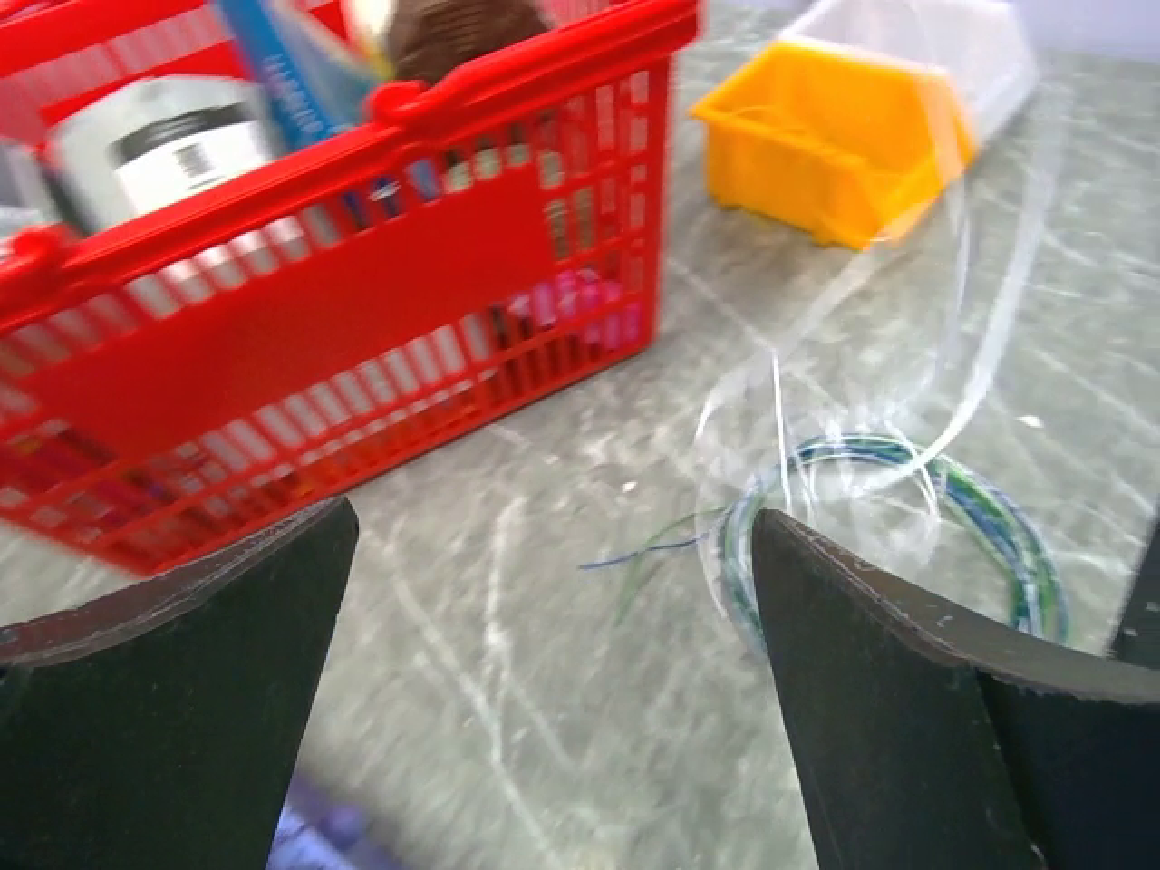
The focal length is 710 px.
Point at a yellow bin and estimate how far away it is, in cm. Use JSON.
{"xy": [852, 158], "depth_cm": 47.4}
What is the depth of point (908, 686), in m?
0.080
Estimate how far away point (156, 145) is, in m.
0.318
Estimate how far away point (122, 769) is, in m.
0.076
